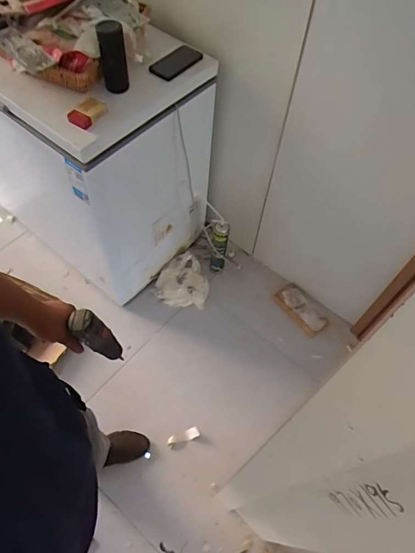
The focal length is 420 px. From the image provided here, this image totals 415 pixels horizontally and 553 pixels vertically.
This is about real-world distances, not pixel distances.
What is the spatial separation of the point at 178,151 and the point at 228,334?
75.8cm

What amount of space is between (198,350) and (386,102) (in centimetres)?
107.8

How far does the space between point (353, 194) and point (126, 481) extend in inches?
49.59

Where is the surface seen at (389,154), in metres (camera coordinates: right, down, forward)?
(0.530, -0.356, 1.212)

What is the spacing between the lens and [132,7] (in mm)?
1202

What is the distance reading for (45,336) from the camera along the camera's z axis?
0.739 metres

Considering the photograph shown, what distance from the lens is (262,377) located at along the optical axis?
1595 millimetres

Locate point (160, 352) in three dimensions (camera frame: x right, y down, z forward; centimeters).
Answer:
(-18.6, 30.1, 164.6)

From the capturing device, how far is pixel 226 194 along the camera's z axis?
5.739 ft

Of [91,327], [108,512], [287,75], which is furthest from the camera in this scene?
[108,512]

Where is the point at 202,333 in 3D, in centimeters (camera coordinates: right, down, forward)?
(-2.1, 23.3, 170.9)

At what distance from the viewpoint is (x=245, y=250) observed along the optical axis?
1.912 meters

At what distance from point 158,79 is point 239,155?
455mm

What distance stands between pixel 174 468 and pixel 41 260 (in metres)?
1.048

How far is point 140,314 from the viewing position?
1726mm

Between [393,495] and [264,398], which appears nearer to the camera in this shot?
[393,495]

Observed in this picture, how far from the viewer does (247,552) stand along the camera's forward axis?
131.9 cm

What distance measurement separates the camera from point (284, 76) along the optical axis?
1117 millimetres

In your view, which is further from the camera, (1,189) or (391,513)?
(1,189)

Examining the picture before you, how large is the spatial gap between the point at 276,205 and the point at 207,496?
1095 millimetres

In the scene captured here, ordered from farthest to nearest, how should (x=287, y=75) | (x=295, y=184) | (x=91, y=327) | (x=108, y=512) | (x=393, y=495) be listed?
(x=295, y=184) → (x=108, y=512) → (x=287, y=75) → (x=91, y=327) → (x=393, y=495)

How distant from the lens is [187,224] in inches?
65.92

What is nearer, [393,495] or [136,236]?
[393,495]
